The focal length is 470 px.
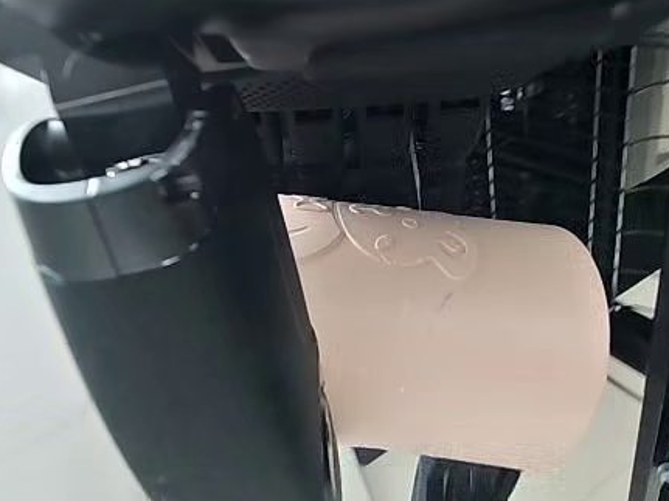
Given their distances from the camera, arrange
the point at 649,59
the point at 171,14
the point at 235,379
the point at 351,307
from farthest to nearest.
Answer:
1. the point at 649,59
2. the point at 351,307
3. the point at 235,379
4. the point at 171,14

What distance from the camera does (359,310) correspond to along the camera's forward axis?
0.108 metres

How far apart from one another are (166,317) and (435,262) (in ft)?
0.230

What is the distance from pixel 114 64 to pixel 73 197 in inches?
0.68

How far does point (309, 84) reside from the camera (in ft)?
0.237

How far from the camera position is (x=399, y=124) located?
130 millimetres

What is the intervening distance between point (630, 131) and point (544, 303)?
0.417 metres

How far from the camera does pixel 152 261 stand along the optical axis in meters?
0.057

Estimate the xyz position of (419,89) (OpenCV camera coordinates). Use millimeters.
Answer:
(13, -25, 72)

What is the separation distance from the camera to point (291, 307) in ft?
0.250

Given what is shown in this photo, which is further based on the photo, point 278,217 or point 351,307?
point 351,307

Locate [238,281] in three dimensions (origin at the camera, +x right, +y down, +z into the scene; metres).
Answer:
(-0.013, 0.004, 0.064)

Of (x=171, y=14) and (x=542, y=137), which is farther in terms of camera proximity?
(x=542, y=137)

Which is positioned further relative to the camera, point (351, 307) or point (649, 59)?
point (649, 59)

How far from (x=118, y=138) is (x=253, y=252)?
23 millimetres

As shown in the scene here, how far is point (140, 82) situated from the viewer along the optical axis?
0.057m

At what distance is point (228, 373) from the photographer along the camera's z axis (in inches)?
2.70

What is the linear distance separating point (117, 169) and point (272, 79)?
27mm

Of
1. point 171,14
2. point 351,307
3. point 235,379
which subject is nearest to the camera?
point 171,14

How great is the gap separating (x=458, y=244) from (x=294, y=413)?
0.197ft

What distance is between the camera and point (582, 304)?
11.3cm

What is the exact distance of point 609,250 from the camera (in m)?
0.495

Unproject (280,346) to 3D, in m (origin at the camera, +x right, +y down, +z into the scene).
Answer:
(-0.009, 0.015, 0.074)
